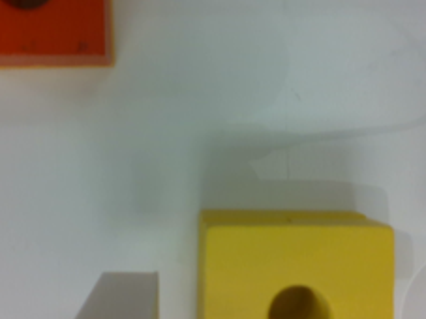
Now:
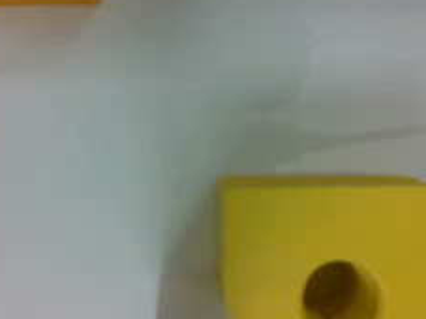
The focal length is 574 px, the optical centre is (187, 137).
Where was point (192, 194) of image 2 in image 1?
[194, 227]
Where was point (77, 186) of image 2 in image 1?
[96, 221]
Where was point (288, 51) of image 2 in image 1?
[275, 105]
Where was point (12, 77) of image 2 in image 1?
[40, 129]
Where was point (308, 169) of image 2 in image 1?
[293, 206]
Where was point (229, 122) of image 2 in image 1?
[226, 166]
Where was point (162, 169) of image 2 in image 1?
[168, 206]
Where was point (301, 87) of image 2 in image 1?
[287, 135]
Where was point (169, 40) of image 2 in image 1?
[174, 96]
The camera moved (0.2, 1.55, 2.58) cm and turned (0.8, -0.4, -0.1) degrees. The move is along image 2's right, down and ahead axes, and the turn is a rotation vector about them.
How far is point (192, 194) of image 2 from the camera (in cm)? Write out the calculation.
Same point in image 1: (194, 227)
Lens distortion: small
Without the rotation = (194, 227) rotated by (-0.8, 0.4, 0.1) degrees = (198, 235)
Disparity in y = 235 - 194 = 41 px
Pixels from centre = 235 - 137 = 98 px
Depth = (focal length · move down - pixels from centre · move ahead) / disparity = (574 · 1.55 - 98 · 2.58) / 41 = (889.7 - 252.84) / 41 = 636.86 / 41 = 15.5 cm
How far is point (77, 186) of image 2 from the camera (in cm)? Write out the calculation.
Same point in image 1: (96, 221)
Lens distortion: small
Without the rotation = (96, 221) rotated by (-0.8, 0.4, 0.1) degrees = (100, 229)
Disparity in y = 229 - 186 = 43 px
Pixels from centre = 229 - 137 = 92 px
Depth = (focal length · move down - pixels from centre · move ahead) / disparity = (574 · 1.55 - 92 · 2.58) / 43 = (889.7 - 237.36) / 43 = 652.34 / 43 = 15.2 cm
